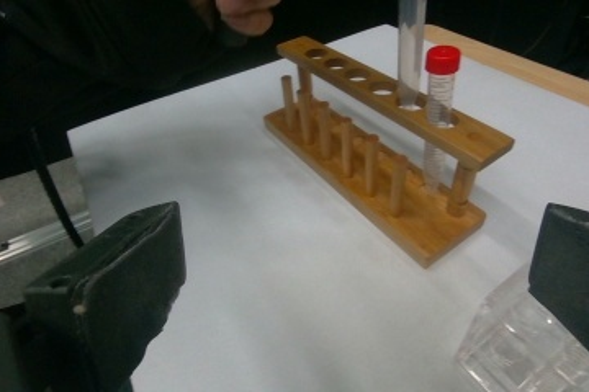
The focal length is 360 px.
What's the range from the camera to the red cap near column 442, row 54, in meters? The camera is 0.22 meters from the red cap near column 442, row 54.
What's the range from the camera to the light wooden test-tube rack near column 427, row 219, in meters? The camera is 0.27 meters from the light wooden test-tube rack near column 427, row 219.
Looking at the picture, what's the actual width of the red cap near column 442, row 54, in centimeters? Roughly 2 centimeters.
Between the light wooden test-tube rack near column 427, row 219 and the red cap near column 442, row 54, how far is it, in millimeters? 121 millimeters or so.
